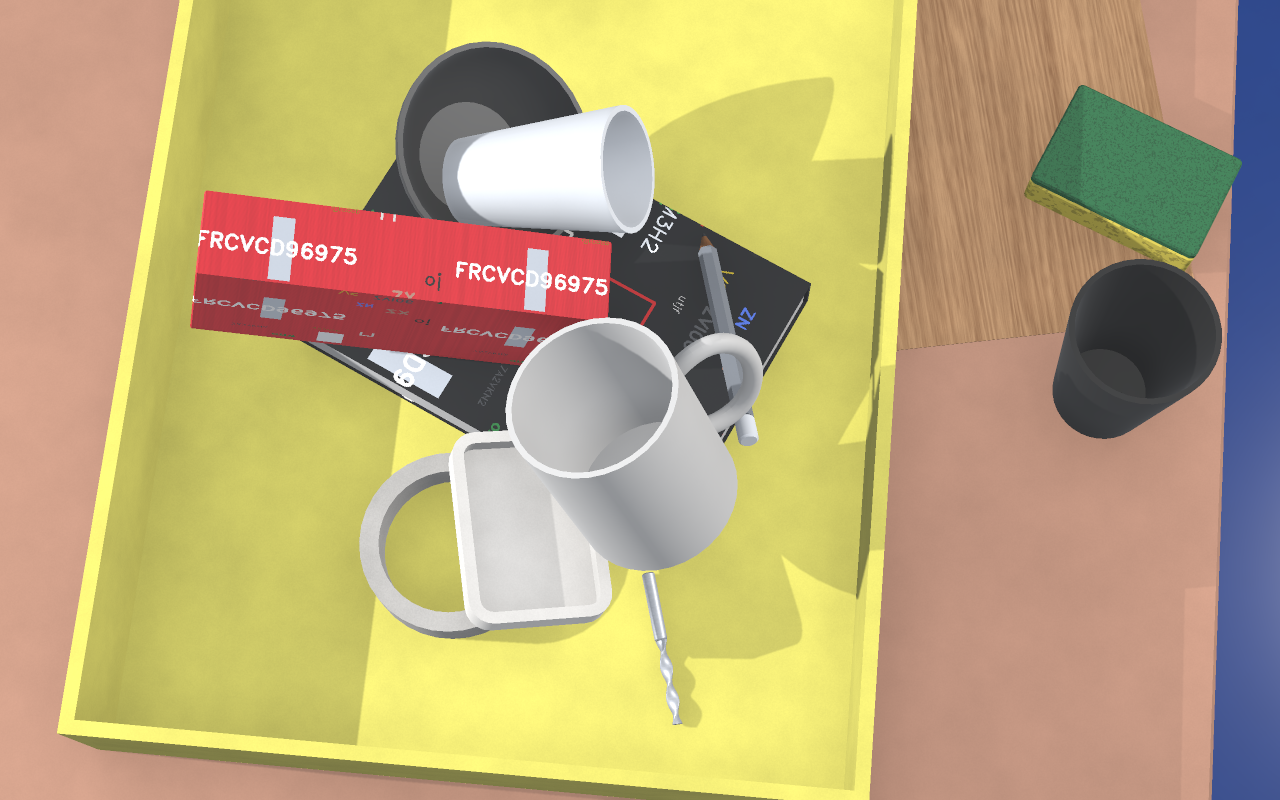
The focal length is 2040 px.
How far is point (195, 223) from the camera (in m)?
1.15
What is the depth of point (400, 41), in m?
1.18
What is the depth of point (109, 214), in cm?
115.8
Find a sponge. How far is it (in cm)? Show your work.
Location: (1132, 178)
Opposite edges: (1051, 138), (1214, 218)
Size in the image = sqrt((1214 - 1051)^2 + (218 - 138)^2) = 182 px
Real size ≈ 9.9 cm
Distance from the camera = focal length * real size / size in the image = 2040 * 9.9 / 182 = 111.0 cm
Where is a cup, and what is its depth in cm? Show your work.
Location: (555, 174)
Opposite edges: (443, 169), (653, 169)
Size in the image = 653 - 443 = 210 px
Real size ≈ 11.1 cm
Distance from the camera = focal length * real size / size in the image = 2040 * 11.1 / 210 = 107.8 cm
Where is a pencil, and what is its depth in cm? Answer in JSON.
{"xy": [725, 325], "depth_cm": 106.8}
